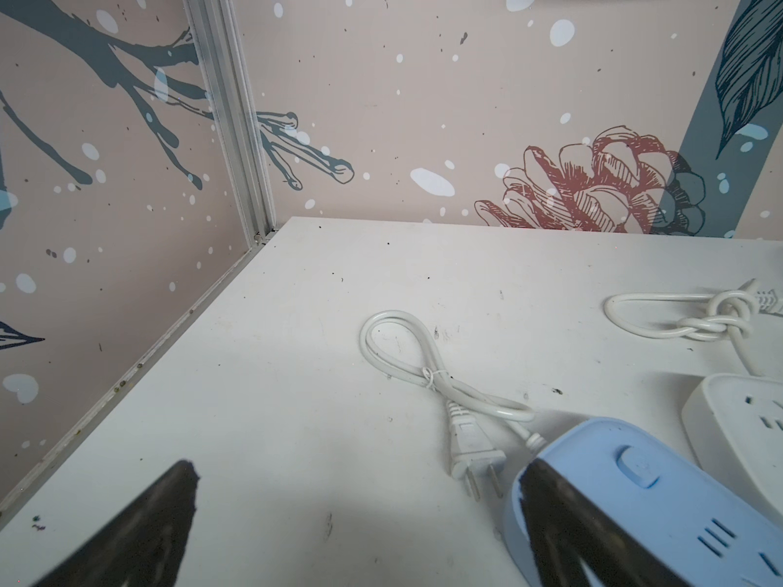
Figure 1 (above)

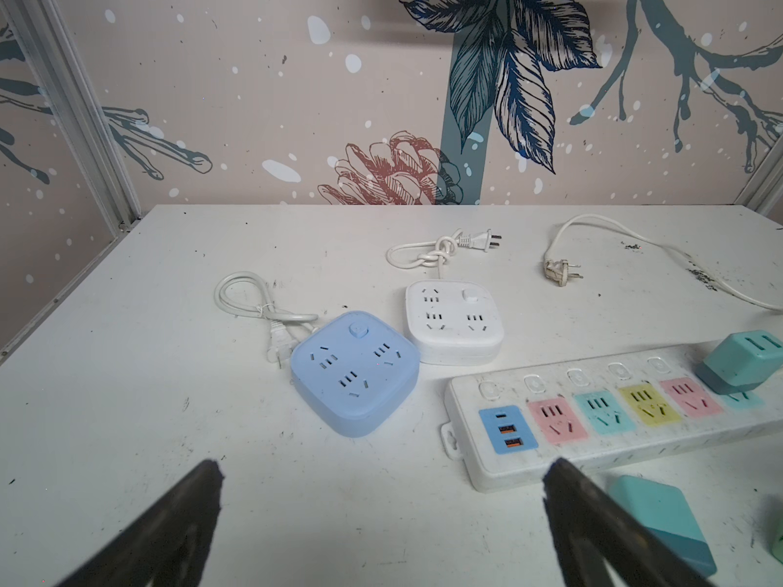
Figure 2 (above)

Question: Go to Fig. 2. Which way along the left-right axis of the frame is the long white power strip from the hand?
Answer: Right

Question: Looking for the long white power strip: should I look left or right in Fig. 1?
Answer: Right

